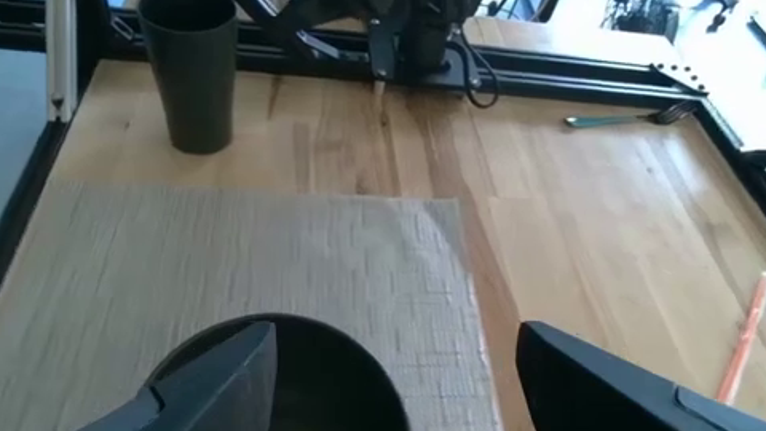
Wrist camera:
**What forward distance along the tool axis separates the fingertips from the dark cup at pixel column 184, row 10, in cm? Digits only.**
39.2

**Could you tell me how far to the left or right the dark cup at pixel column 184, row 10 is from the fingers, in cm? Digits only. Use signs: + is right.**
-16.1

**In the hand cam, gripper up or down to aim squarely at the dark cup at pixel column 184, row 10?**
up

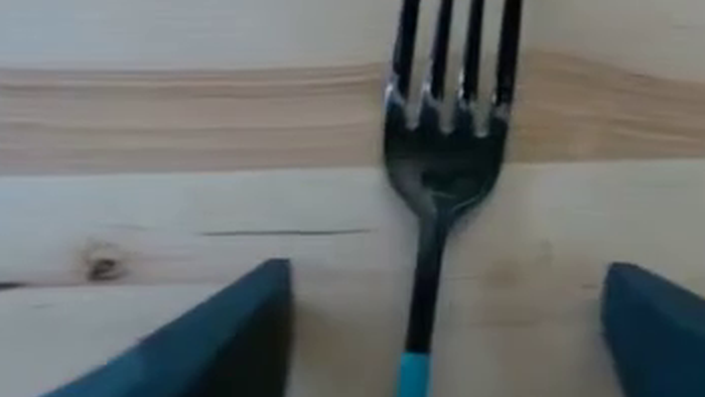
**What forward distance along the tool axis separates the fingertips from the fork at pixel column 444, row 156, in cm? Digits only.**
0.9

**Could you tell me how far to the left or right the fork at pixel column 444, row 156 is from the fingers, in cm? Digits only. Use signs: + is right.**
-0.3

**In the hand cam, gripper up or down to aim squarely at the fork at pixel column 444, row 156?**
up

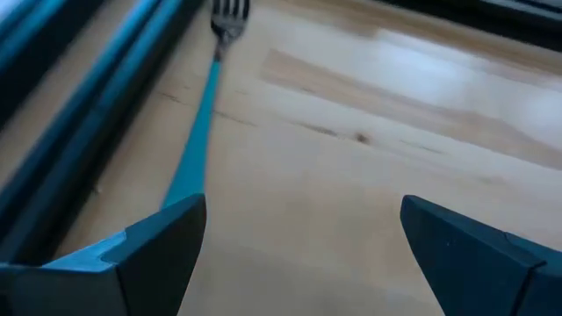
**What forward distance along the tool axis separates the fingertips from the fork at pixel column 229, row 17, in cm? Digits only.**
9.9

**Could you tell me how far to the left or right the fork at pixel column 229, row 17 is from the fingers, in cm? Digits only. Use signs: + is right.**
-4.4

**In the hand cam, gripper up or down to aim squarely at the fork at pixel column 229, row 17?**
up

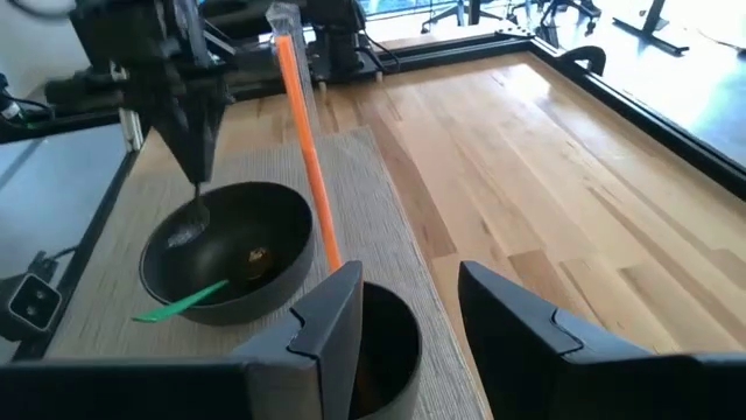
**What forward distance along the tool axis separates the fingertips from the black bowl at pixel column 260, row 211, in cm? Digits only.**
27.2

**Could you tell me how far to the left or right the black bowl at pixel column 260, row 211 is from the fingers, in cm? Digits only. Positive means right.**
-13.7

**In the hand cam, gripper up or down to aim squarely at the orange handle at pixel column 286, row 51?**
up

